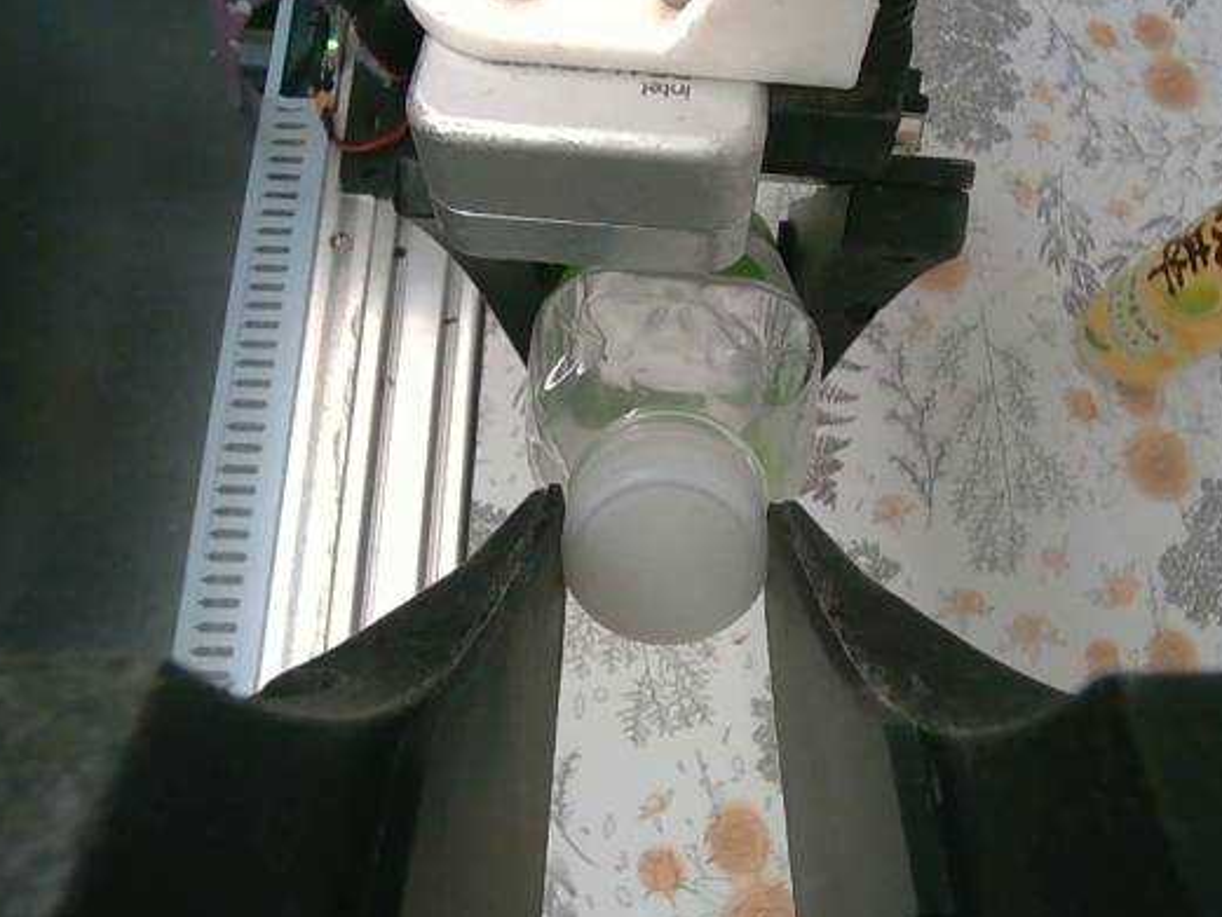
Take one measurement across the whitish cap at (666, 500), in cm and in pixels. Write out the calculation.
True span ≈ 3.5 cm
Endpoints: (666, 416), (666, 643)
Span in the image = 643 - 416 = 227 px
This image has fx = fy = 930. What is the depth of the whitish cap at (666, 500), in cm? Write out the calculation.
Depth = focal length · true span / span in the image = 930 · 3.5 / 227 = 14.3 cm
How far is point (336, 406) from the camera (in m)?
0.476
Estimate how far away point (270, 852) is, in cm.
4.7
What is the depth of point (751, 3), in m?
0.097
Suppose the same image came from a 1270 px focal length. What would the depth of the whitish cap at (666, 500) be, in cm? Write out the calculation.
Depth = focal length · true span / span in the image = 1270 · 3.5 / 227 = 19.6 cm
